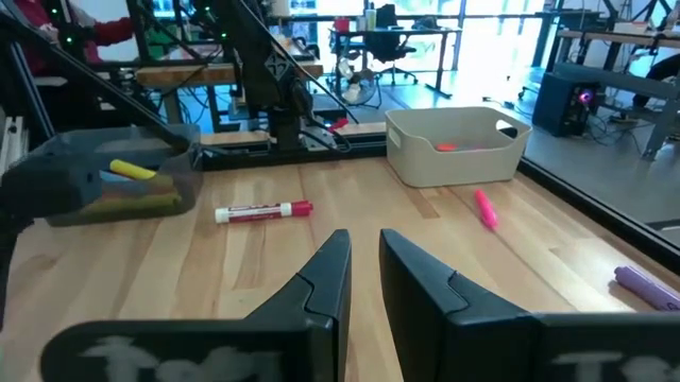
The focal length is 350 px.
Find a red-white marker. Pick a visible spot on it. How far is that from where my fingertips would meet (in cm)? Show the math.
Where the fingertips would meet: pixel (371, 247), depth ≈ 10.9 cm
Red-white marker: pixel (299, 208), depth ≈ 44.0 cm
Ahead = object depth − fingertip depth = 44.0 − 10.9 = 33.1 cm
Right of the fingertips ≈ -5.9 cm
Down from the fingertips ≈ 0.7 cm
Distance = √(ahead² + right² + down²) = √(33.1² + (-5.9)² + 0.7²) = 33.6 cm
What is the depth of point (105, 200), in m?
0.417
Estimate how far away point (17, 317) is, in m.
0.303
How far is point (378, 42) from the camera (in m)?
3.699
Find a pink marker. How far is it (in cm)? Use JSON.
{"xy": [490, 219], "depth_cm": 42.2}
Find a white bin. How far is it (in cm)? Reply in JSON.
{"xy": [482, 162], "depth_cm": 50.0}
